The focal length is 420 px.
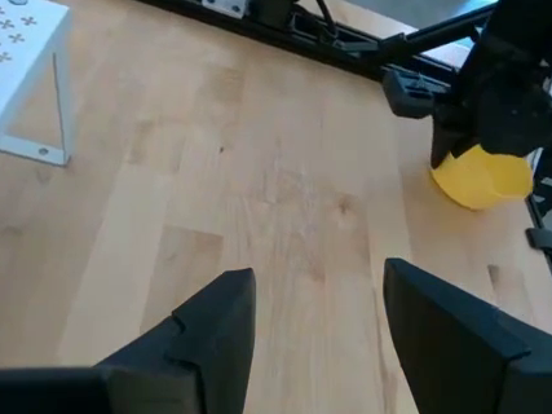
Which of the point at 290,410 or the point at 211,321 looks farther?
the point at 290,410

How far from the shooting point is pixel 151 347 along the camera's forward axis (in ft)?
0.210

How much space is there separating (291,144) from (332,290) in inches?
6.38

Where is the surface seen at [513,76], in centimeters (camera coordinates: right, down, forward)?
(19.9, -10.9, 34.5)

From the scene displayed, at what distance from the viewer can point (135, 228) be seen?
32.7 centimetres

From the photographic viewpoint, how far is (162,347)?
0.210ft

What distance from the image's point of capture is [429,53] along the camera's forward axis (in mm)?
644

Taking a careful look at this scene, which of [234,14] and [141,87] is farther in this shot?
[234,14]

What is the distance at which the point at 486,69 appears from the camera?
0.355 metres

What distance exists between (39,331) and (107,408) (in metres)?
0.274

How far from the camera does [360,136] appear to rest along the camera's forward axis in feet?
1.585

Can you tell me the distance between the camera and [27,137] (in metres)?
0.337

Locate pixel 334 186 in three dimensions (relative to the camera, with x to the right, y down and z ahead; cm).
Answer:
(5.9, -2.0, 42.5)

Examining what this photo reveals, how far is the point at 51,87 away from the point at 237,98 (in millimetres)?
178

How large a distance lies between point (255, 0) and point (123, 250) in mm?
348

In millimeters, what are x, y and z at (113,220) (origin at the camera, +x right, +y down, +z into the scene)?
(-126, 11, 324)

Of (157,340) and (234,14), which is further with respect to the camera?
(234,14)

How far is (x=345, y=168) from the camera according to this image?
1.463 feet

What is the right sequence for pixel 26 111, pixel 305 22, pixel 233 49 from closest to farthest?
pixel 26 111 < pixel 233 49 < pixel 305 22

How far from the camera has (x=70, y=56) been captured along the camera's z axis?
40.1 cm

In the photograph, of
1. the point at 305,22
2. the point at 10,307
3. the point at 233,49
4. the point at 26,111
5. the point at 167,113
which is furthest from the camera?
the point at 305,22

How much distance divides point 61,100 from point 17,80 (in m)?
0.081

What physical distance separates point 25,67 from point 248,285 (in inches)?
7.31
